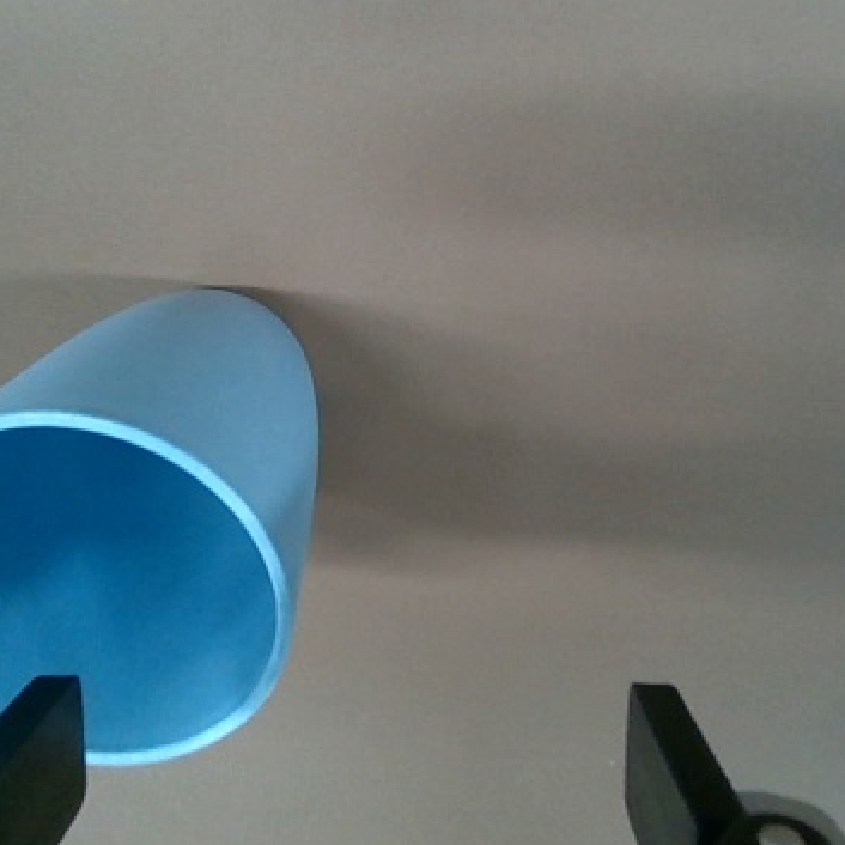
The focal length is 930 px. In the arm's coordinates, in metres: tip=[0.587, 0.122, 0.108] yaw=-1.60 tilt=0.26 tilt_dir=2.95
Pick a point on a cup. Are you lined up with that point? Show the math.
Cup: at (108, 542)
Going straight down, the gripper lands at: (400, 427)
Offset right in the image ≈ -0.071 m
Offset up in the image ≈ -0.009 m
Image right, in the arm's axes = (cos(yaw), sin(yaw)) = (cos(-1.60), sin(-1.60)) = (-0.029, -1.000)
Image up, in the arm's axes = (-sin(yaw), cos(yaw)) = (1.000, -0.029)
Move = offset right * image right + offset up * image up = -0.071 * (-0.029, -1.000) + (-0.009) * (1.000, -0.029) = (-0.007, 0.071) m
New position = tip + move = (0.587, 0.122) + (-0.007, 0.071) = (0.580, 0.193) m
Distance to move = sqrt((-0.007)^2 + 0.071^2) = 0.071 m
Lined up (within 0.02 m)? 0.071 >= 0.02, so no
